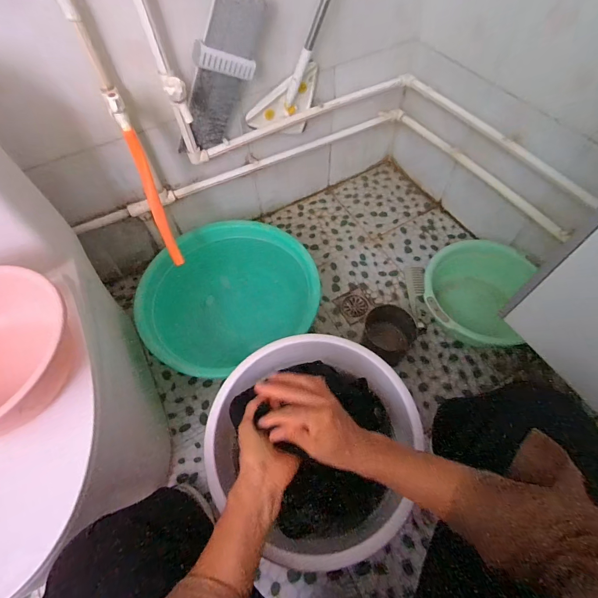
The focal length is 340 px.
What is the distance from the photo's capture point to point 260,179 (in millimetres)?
1132

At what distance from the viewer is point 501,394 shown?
36.06 inches

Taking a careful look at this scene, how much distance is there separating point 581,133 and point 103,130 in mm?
1161

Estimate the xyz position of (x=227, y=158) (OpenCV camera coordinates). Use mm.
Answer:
(-209, -414, 994)

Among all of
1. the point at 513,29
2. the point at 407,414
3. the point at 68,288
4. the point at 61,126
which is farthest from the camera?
the point at 513,29

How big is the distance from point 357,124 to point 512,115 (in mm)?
456

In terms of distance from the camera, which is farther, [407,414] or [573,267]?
[407,414]

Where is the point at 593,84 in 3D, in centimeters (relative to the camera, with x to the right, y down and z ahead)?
(66.7, -48.5, 76.6)

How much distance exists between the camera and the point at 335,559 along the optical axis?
1.486ft

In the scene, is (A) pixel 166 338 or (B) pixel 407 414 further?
(A) pixel 166 338

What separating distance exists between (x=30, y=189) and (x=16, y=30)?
0.305m

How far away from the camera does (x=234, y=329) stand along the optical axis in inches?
35.89

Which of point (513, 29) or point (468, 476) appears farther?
point (513, 29)

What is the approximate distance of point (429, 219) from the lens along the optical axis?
1239 mm

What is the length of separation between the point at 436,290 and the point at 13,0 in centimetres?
126.9

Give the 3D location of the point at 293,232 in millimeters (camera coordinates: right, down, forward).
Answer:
(-19, -246, 1243)

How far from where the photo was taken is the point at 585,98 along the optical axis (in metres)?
0.790

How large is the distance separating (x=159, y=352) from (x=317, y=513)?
20.34 inches

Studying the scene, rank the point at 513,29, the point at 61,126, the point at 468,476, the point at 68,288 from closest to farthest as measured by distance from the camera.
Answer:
the point at 468,476, the point at 68,288, the point at 61,126, the point at 513,29

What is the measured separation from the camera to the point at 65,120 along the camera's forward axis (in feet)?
2.604

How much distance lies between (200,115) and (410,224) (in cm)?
78.8

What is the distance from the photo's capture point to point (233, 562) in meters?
0.357

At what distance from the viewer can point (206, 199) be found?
1089 mm
